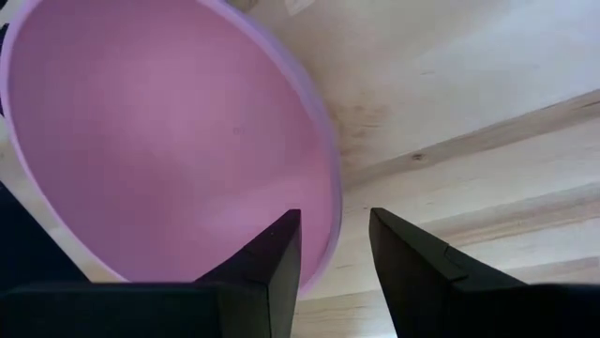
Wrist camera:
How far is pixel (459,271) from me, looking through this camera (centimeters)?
6.2cm
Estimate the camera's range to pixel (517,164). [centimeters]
14.8cm
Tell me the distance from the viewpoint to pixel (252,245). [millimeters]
75mm
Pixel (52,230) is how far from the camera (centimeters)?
29.7cm
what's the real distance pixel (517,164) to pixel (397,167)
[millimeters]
57mm
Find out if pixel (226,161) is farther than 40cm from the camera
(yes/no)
No
